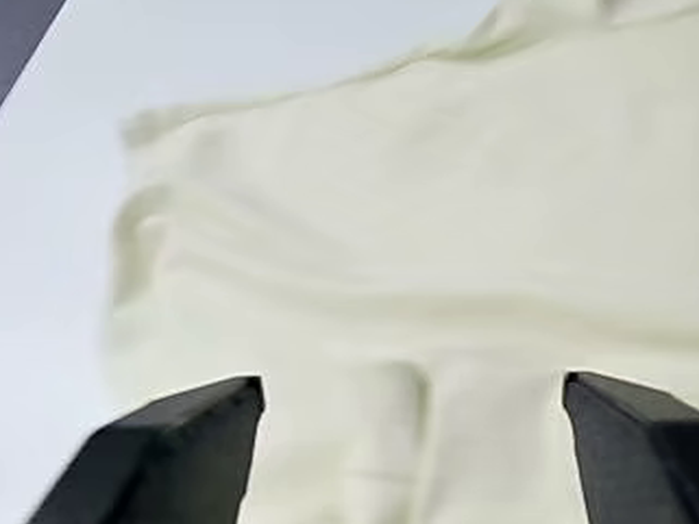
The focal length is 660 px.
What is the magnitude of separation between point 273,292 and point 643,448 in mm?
294

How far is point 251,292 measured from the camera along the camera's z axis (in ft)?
1.184

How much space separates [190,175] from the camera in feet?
1.547

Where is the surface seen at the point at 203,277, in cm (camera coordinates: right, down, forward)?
(-8.0, 1.0, 39.4)

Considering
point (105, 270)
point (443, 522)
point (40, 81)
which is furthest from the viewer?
point (40, 81)

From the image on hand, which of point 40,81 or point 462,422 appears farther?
point 40,81

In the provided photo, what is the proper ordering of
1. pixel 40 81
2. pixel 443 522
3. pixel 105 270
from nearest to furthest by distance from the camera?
pixel 443 522 → pixel 105 270 → pixel 40 81

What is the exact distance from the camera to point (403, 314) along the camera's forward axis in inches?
11.32

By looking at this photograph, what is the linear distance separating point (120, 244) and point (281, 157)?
0.401 feet

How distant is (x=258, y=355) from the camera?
1.068ft

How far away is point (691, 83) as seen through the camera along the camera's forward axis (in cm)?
28.3

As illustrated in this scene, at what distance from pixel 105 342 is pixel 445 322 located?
0.732 feet

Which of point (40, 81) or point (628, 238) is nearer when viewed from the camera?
point (628, 238)

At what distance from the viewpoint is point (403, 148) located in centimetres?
36.5

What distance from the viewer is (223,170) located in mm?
455

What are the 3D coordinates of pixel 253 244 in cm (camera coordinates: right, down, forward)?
(-5.1, -0.8, 38.8)

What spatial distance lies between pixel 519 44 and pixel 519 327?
189 millimetres

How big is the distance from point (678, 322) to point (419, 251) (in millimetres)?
129

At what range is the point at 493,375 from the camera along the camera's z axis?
0.232 metres

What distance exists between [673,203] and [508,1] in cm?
20.4

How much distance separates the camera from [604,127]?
0.965 ft

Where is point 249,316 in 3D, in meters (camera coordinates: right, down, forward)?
(-0.050, 0.029, 0.350)
